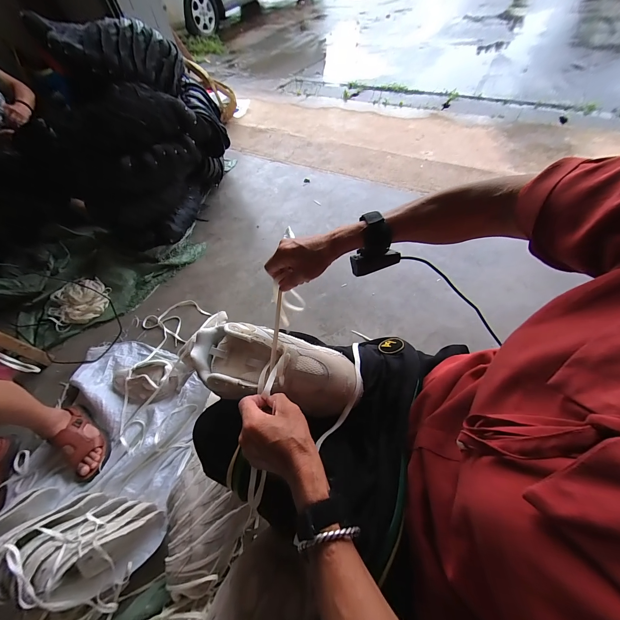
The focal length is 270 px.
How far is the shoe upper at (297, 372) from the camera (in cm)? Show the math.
Endpoints: (186, 348), (356, 383)
Real size ≈ 27.7 cm
Size in pixels = sqrt((356 - 186)^2 + (383 - 348)^2) = 174 px
Depth = focal length * real size / size in pixels = 270 * 27.7 / 174 = 43.0 cm
